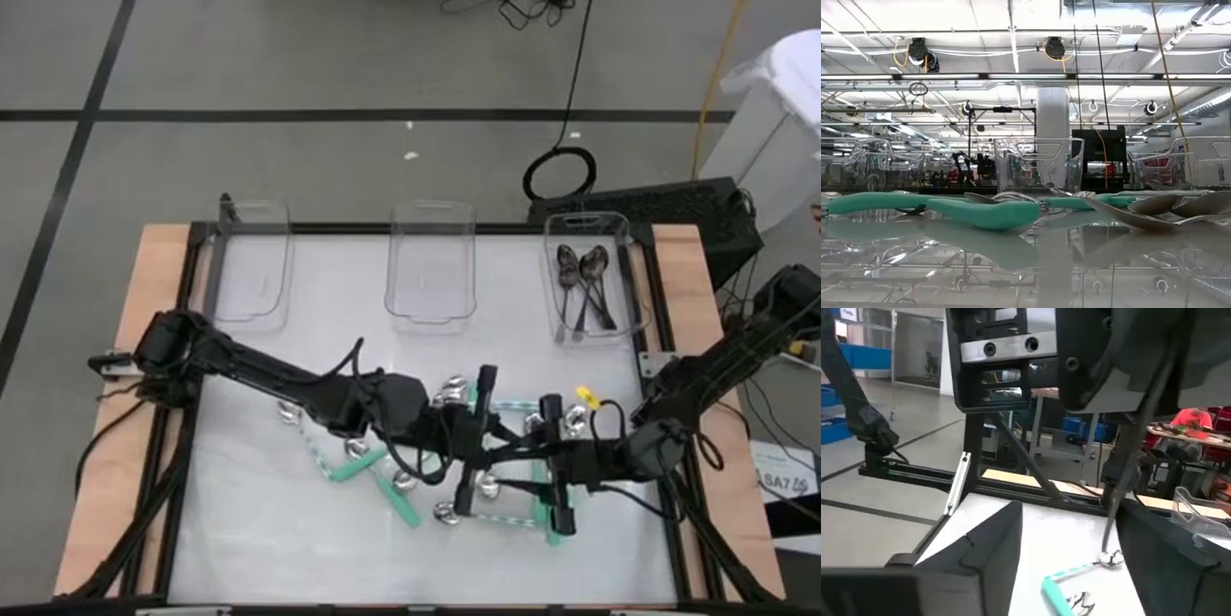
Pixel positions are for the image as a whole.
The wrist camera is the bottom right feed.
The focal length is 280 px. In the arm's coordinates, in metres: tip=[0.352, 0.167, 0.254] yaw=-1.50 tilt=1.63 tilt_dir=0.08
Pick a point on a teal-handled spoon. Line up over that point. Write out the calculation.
Teal-handled spoon: pixel (1055, 594)
Spot straight below the gripper: (1068, 510)
Offset right in the image ≈ 0.038 m (measured parallel to the ground, though from here the point appears left of the landing spot)
Offset up in the image ≈ 0.221 m (measured parallel to the ground, though from here the point appears below the landing spot)
Image right, in the arm's axes = (cos(yaw), sin(yaw)) = (cos(-1.50), sin(-1.50)) = (0.071, -0.997)
Image up, in the arm's axes = (-sin(yaw), cos(yaw)) = (0.997, 0.071)
Move = offset right × image right + offset up × image up = 0.038 × (0.071, -0.997) + 0.221 × (0.997, 0.071) = (0.223, -0.022) m
Target = tip + move = (0.352, 0.167) + (0.223, -0.022) = (0.575, 0.145) m
Length of the move = √(0.223² + (-0.022)²) = 0.224 m
Lined up already (within 0.02 m)? 0.224 ≥ 0.02, so no
